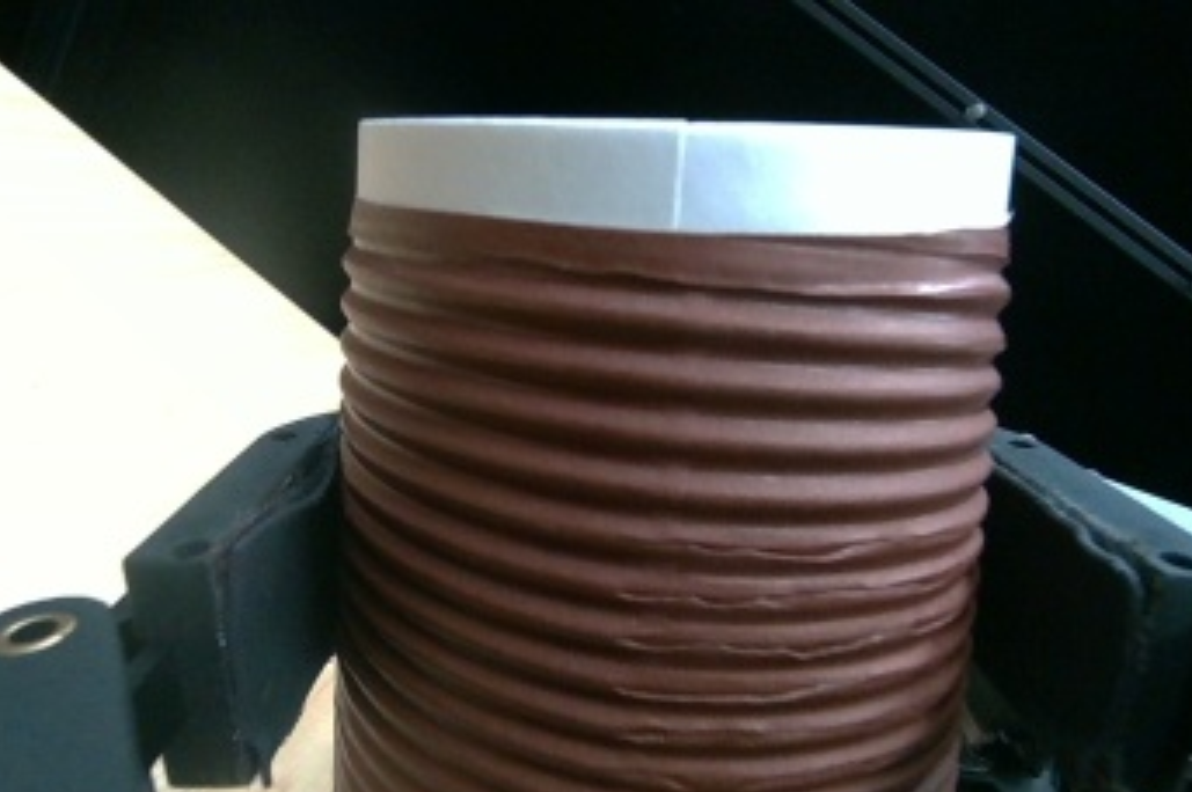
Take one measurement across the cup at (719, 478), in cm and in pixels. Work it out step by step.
Actual size ~ 5.9 cm
Opposite edges: (345, 471), (980, 483)
Apparent size = sqrt((980 - 345)**2 + (483 - 471)**2) = 635 px
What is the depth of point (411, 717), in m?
0.068
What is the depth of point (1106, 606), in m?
0.066
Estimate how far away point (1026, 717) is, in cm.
7.6
